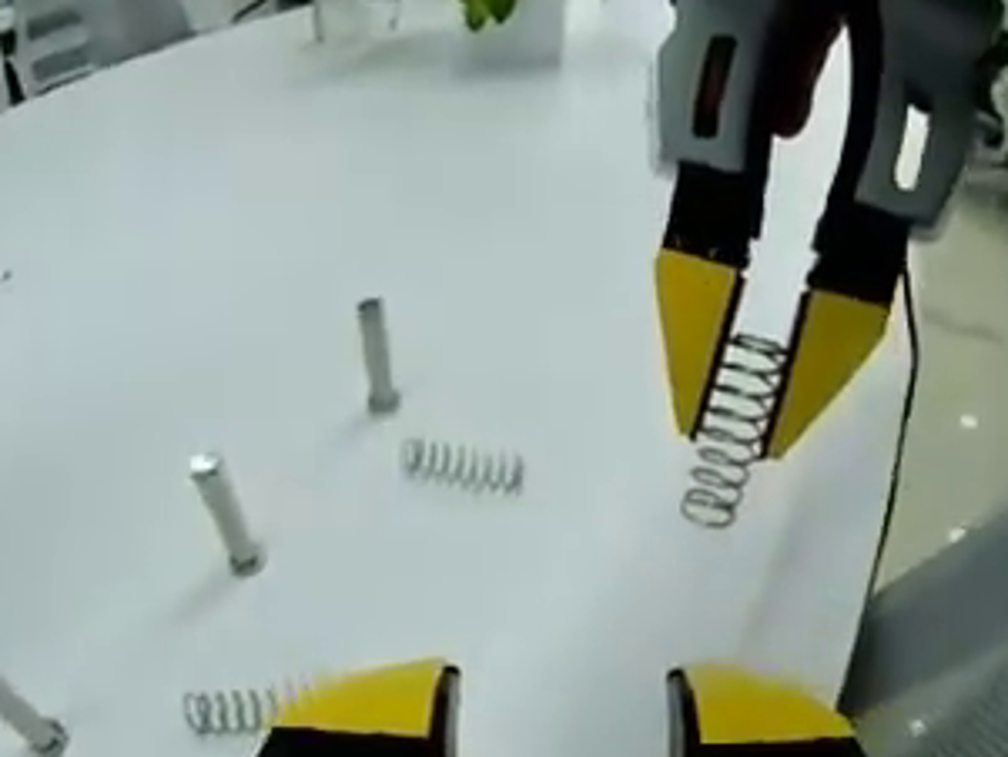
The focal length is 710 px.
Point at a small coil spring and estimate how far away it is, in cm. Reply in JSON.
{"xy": [463, 467], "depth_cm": 30.7}
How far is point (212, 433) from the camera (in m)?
0.310
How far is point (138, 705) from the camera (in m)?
0.196
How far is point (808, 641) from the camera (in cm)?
24.4
